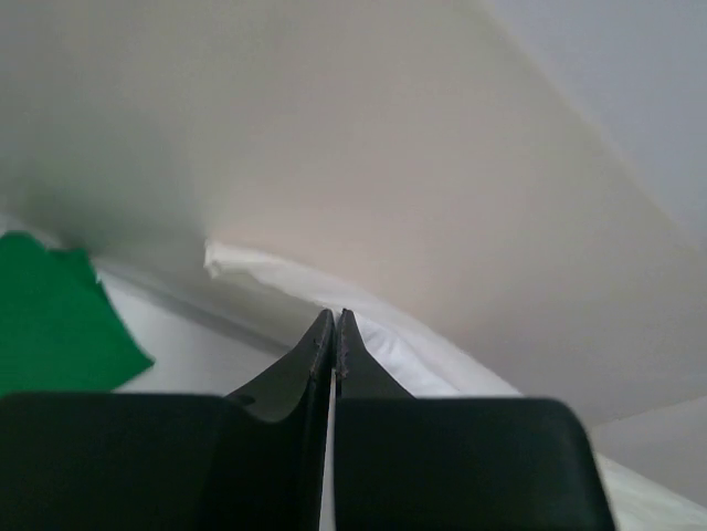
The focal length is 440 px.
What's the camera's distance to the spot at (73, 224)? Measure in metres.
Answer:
Approximately 0.511 m
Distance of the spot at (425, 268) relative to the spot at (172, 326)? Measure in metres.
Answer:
Approximately 0.378 m
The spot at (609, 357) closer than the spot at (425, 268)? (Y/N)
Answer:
N
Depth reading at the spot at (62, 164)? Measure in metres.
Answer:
Approximately 0.446 m
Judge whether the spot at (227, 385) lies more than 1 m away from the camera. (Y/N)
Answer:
N
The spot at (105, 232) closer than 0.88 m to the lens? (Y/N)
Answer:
Y
